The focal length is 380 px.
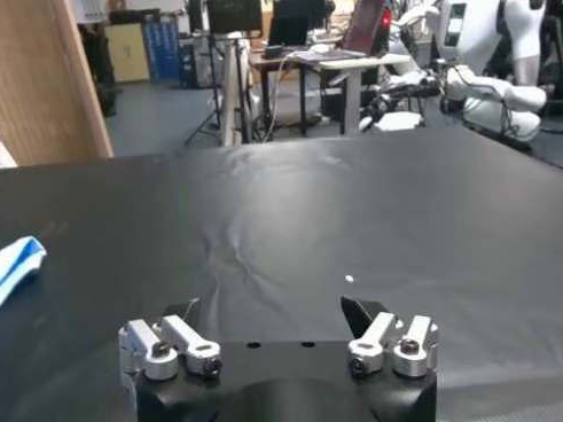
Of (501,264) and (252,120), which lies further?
(252,120)

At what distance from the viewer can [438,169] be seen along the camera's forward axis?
500 mm

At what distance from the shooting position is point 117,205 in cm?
45.4

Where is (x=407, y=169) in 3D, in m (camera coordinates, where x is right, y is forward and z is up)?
(0.163, 0.505, 0.054)

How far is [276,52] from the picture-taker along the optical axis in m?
2.378

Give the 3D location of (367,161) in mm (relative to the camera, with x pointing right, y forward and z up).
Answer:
(119, 537, 69)

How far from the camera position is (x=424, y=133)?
63.0 cm

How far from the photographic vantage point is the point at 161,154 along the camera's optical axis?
0.618 meters

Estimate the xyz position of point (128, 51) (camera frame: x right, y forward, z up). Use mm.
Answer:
(-2524, 6077, 2641)

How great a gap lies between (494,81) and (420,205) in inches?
48.82

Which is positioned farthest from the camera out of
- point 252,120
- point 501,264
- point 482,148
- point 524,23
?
point 252,120

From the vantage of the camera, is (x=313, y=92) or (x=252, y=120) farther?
(x=313, y=92)

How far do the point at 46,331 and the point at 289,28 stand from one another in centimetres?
318.8

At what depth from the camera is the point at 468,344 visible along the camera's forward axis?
0.246 metres

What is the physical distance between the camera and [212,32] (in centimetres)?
210.7

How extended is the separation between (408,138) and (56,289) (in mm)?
528

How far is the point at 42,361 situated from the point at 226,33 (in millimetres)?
2331

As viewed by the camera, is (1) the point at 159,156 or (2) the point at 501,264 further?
(1) the point at 159,156

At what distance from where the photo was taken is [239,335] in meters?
0.261

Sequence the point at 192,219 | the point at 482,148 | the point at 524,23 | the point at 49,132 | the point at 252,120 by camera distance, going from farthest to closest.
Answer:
the point at 252,120 > the point at 49,132 > the point at 524,23 > the point at 482,148 > the point at 192,219

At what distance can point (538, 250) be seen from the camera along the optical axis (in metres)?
0.333

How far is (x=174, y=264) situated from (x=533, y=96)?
1.614 metres

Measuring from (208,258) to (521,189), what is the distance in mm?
353
